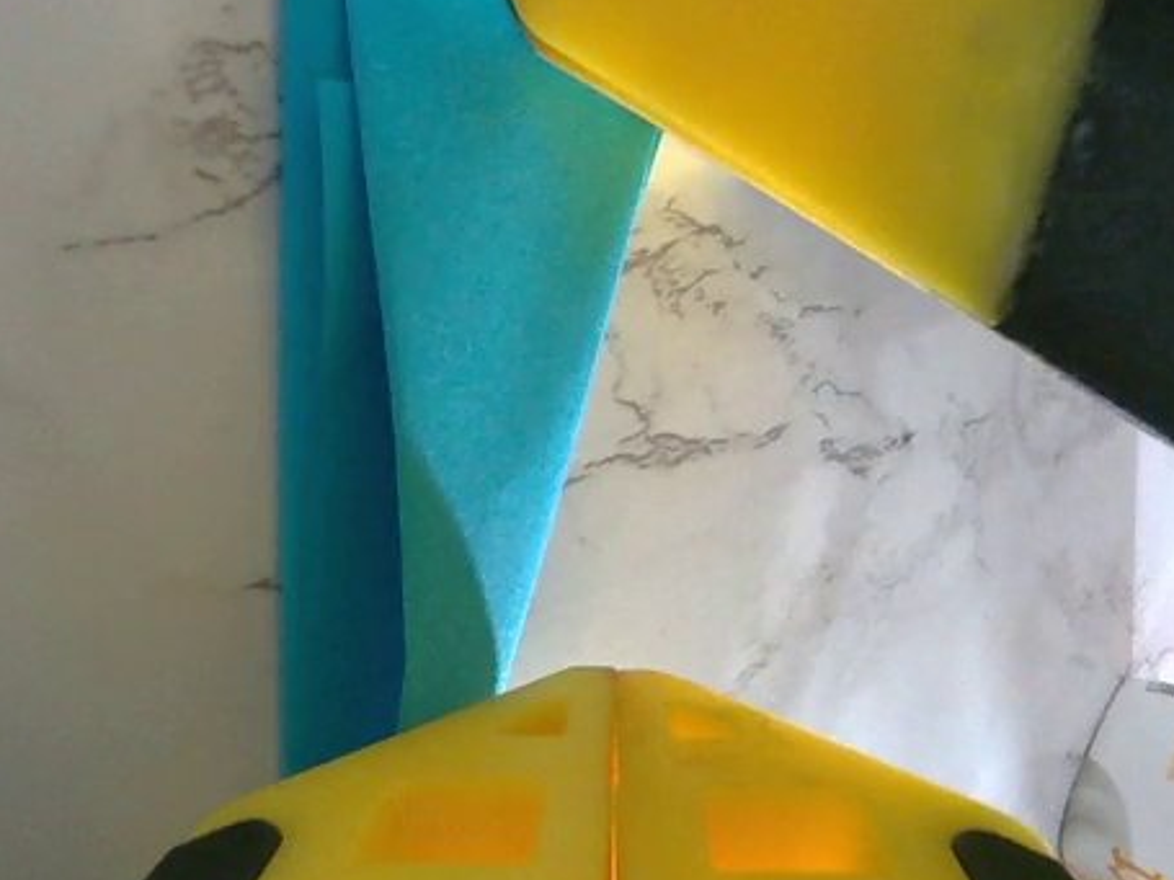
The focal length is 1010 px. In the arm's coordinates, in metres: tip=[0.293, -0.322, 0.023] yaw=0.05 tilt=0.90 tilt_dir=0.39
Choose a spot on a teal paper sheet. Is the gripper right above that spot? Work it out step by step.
Teal paper sheet: pixel (434, 135)
Spot straight below the gripper: (524, 679)
Error right in the image ≈ -0.013 m
Error up in the image ≈ 0.054 m
Image right, in the arm's axes = (cos(yaw), sin(yaw)) = (cos(0.05), sin(0.05)) = (0.999, 0.050)
Image up, in the arm's axes = (-sin(yaw), cos(yaw)) = (-0.050, 0.999)
Move = error right * image right + error up * image up = -0.013 * (0.999, 0.050) + 0.054 * (-0.050, 0.999) = (-0.016, 0.053) m
New position = tip + move = (0.293, -0.322) + (-0.016, 0.053) = (0.277, -0.269) m
Distance to move = sqrt((-0.016)^2 + 0.053^2) = 0.055 m
Lined up (within 0.02 m)? 0.055 >= 0.02, so no
